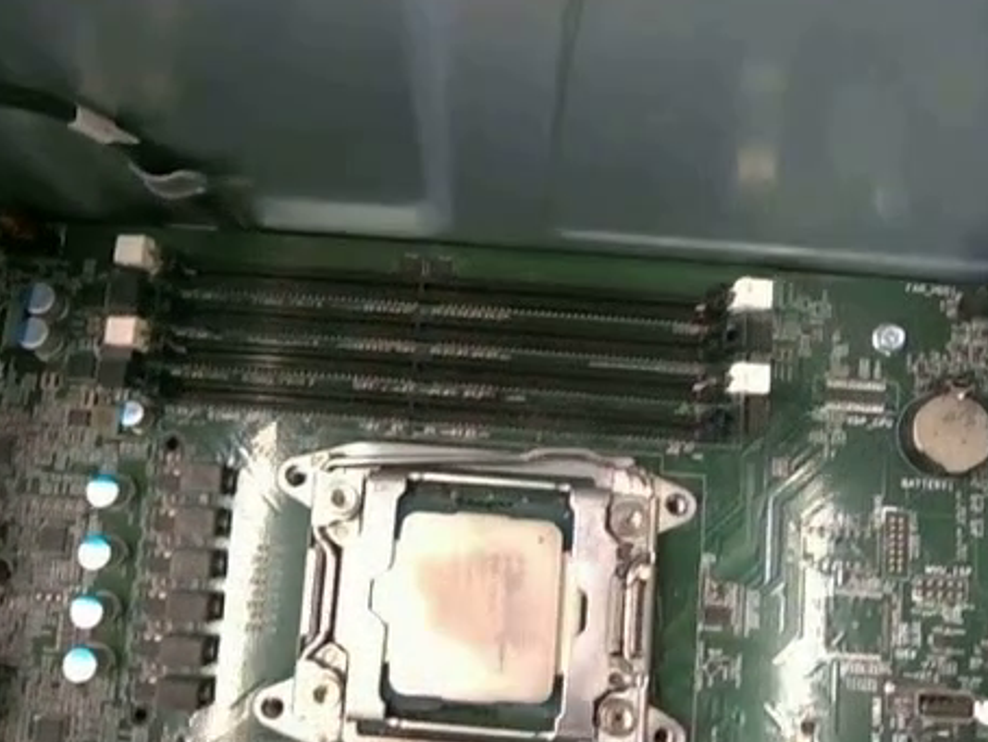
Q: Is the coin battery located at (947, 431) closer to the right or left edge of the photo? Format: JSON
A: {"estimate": "right"}
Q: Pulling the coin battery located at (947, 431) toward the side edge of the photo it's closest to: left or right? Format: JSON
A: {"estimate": "right"}
